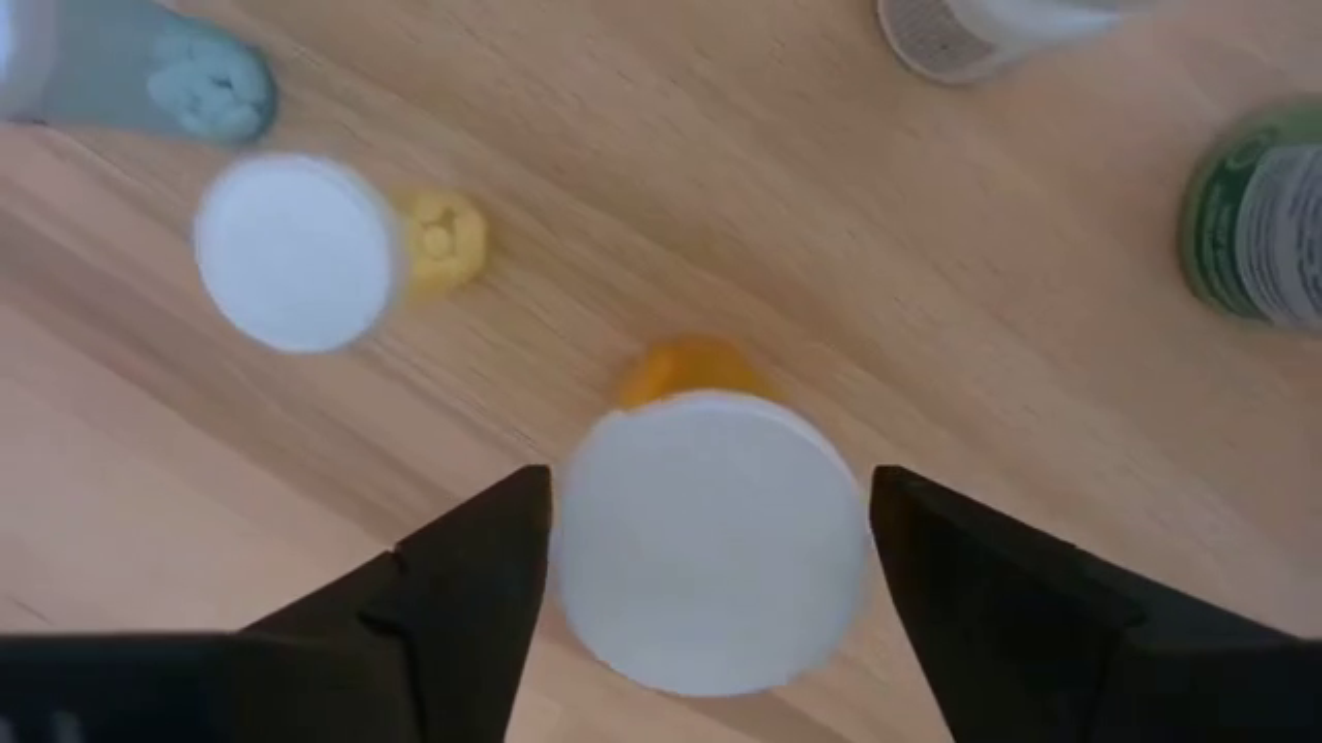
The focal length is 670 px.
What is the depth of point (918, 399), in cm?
15.8
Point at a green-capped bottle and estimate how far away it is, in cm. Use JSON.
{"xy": [1250, 223], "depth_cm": 12.7}
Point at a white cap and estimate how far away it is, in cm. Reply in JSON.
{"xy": [713, 543], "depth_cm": 9.3}
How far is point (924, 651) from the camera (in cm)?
9.0
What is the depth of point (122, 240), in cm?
19.4
